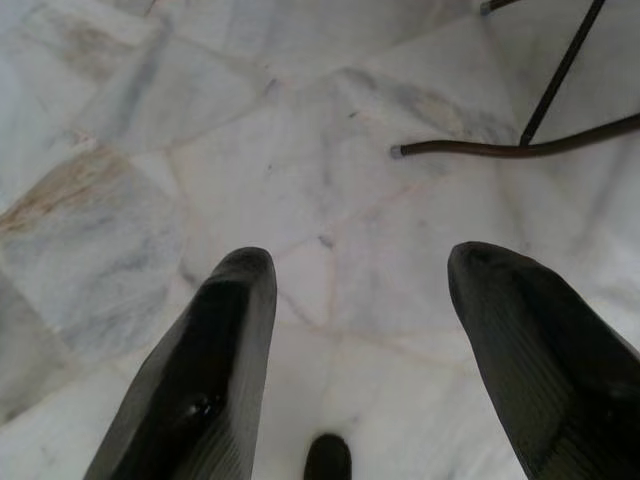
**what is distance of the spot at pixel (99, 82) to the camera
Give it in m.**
0.892 meters

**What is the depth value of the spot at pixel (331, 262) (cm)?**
72.2 centimeters

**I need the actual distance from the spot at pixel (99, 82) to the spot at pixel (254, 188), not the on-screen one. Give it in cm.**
45.0 centimeters

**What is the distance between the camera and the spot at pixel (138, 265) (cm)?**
75.4 centimeters

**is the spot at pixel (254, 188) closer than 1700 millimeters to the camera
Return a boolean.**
true

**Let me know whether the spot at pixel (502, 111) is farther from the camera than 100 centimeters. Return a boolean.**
false

